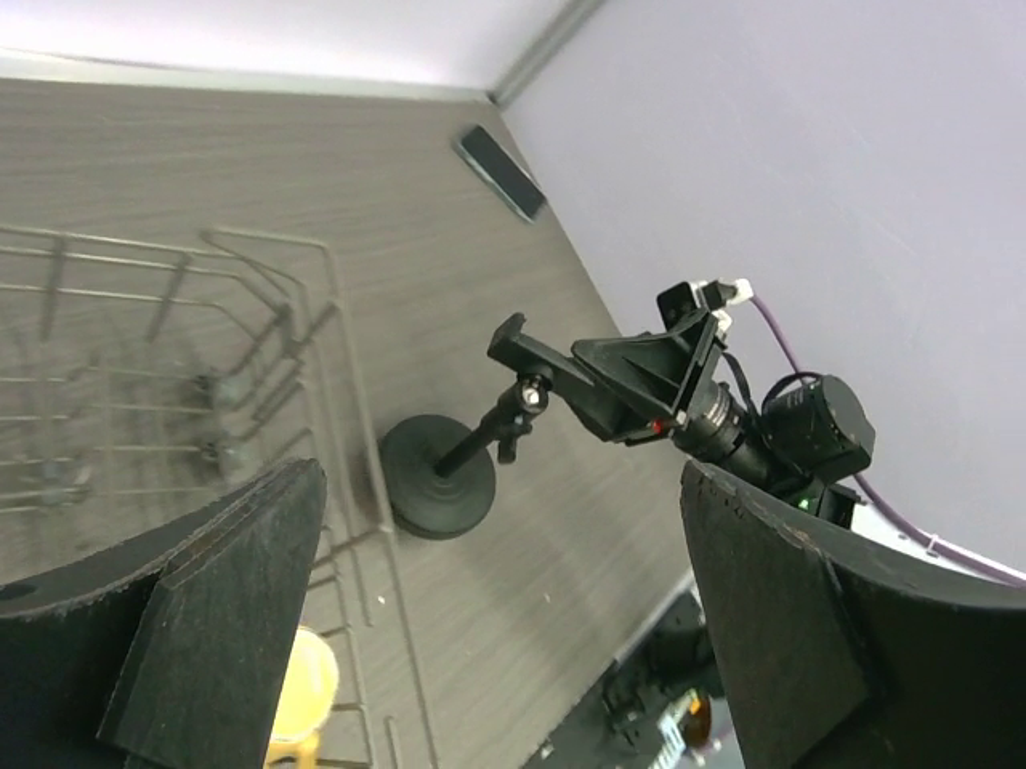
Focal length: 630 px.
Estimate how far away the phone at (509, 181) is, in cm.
84.2
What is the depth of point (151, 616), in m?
0.076
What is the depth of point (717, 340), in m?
0.469
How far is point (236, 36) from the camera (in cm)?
62.7
